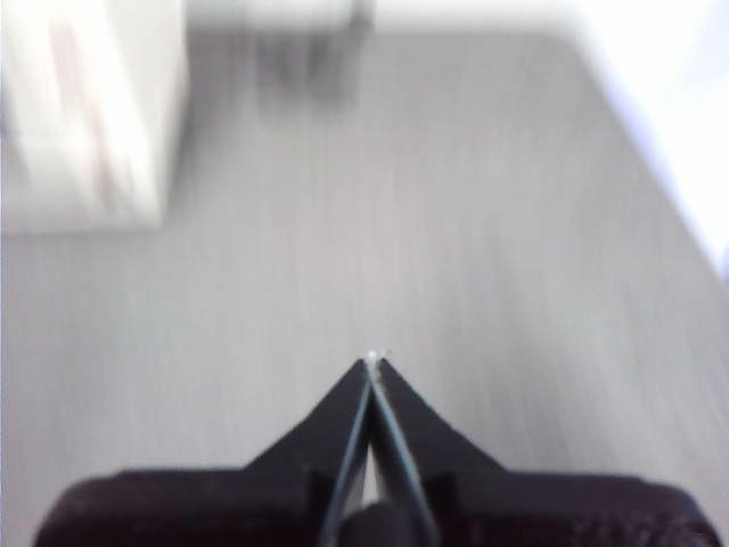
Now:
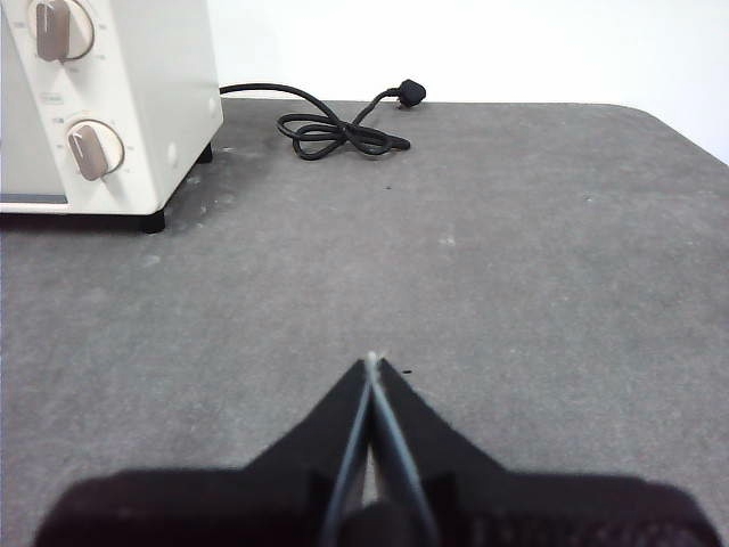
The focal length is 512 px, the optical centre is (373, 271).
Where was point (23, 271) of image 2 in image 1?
[62, 249]
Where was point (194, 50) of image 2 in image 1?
[168, 37]
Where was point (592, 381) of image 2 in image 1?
[470, 334]
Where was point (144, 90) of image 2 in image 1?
[142, 112]
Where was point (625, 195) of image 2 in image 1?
[532, 157]
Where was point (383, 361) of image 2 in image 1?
on the gripper
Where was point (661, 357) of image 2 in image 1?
[517, 314]
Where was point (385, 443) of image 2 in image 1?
on the gripper
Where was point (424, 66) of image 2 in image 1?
out of view
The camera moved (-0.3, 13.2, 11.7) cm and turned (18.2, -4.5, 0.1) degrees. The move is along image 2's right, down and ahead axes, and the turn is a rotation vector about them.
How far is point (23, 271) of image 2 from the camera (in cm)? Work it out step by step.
In image 1: (62, 249)
Lens distortion: small
Corrected for the turn = (62, 249) rotated by (-18.2, 4.5, -0.1) degrees = (105, 413)
Parallax in y = 413 - 271 = 142 px
Pixels from centre = 413 - 271 = 142 px
Depth = (focal length × move down - pixels from centre × move ahead) / parallax = (512 × 13.2 - 142 × 11.7) / 142 = (6758.4 - 1661.4) / 142 = 5097 / 142 = 35.9 cm
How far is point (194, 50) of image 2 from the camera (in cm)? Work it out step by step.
In image 1: (168, 37)
Lens distortion: small
Corrected for the turn = (168, 37) rotated by (-18.2, 4.5, -0.1) degrees = (228, 218)
Parallax in y = 218 - 50 = 168 px
Pixels from centre = 218 - 271 = -53 px
Depth = (focal length × move down - pixels from centre × move ahead) / parallax = (512 × 13.2 - (-53) × 11.7) / 168 = (6758.4 - (-620.1)) / 168 = 7378.5 / 168 = 43.9 cm
